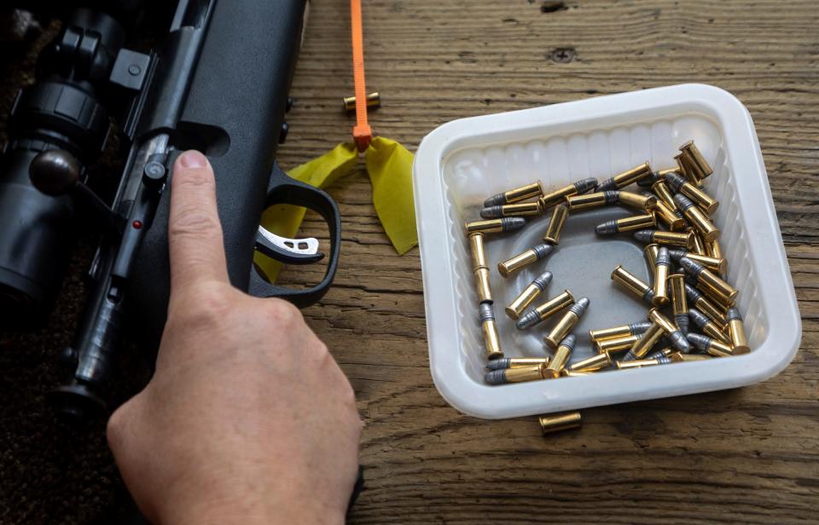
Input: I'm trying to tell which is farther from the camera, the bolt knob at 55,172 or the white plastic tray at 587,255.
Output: white plastic tray
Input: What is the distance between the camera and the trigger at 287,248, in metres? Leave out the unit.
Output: 0.467
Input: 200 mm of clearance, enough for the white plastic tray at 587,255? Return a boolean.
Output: true
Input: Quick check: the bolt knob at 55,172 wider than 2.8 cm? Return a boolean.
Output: false
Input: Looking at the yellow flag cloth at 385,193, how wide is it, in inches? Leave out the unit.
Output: 2.7
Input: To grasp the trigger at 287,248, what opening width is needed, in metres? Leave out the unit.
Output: 0.009
